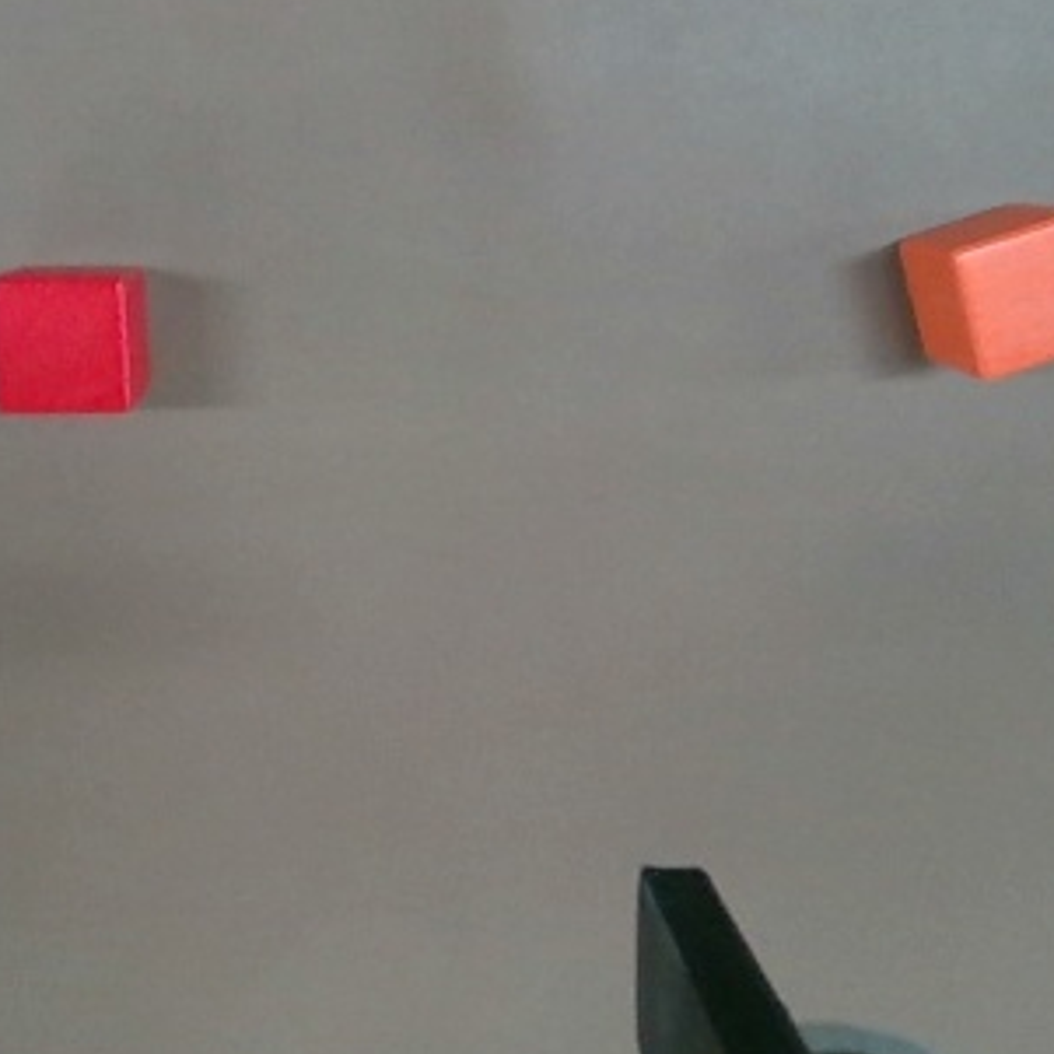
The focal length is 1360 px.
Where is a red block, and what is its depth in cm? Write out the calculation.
Position in the image: (64, 320)
Endpoints: (70, 271), (70, 411)
Apparent size = 411 − 271 = 140 px
Physical size ≈ 4.9 cm
Depth = focal length × physical size / apparent size = 1360 × 4.9 / 140 = 47.6 cm
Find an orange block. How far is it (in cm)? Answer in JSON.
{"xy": [1006, 281], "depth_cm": 47.2}
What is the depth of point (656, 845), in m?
0.559
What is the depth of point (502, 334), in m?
0.522
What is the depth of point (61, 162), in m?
0.511
